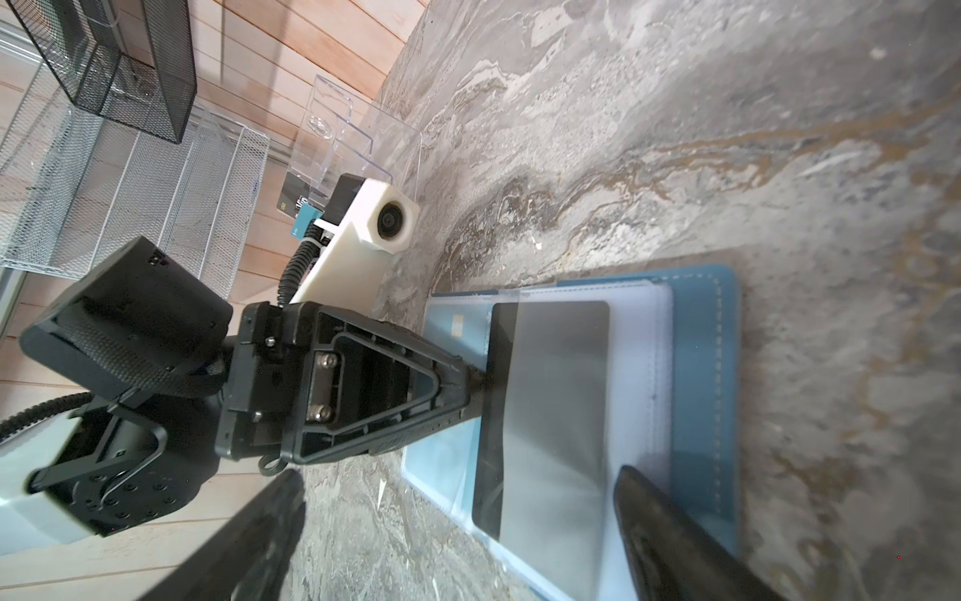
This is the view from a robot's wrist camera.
If I poke the slate-blue card holder at (701, 396) on its left side, will it slide toward the centre of the photo? No
If the wrist turned the camera away from the slate-blue card holder at (701, 396), would it be turning left or right? Left
